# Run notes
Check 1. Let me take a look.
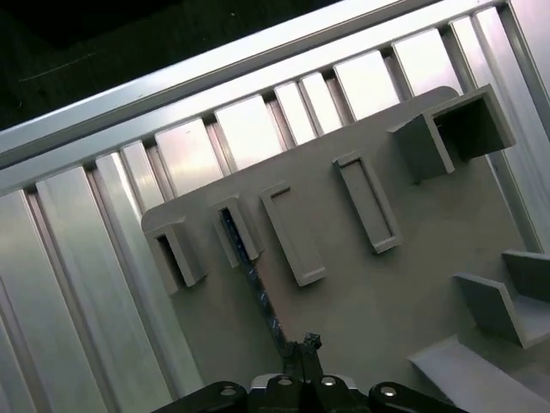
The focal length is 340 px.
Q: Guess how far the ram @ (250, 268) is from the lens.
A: 19.2 centimetres.
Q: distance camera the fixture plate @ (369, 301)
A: 20.3 centimetres.
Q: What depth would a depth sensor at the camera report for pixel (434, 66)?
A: 21.1 centimetres.
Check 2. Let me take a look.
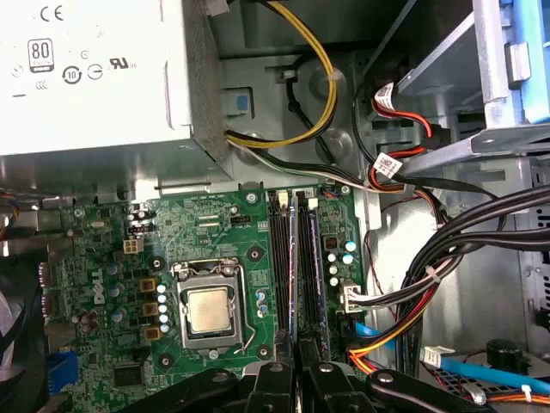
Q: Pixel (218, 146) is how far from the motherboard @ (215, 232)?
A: 8.8 centimetres.
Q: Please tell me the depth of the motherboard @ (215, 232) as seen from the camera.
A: 26.3 centimetres.
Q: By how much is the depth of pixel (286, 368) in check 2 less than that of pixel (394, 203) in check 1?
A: 9.8 centimetres.
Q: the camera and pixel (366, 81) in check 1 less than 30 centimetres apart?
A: Yes.
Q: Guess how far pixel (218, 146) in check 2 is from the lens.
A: 19.3 centimetres.
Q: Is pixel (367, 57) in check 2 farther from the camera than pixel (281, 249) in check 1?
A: Yes.
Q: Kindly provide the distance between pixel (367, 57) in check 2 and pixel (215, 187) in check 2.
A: 16.1 centimetres.
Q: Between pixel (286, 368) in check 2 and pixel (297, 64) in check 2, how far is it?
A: 23.9 centimetres.
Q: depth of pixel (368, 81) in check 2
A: 24.1 centimetres.
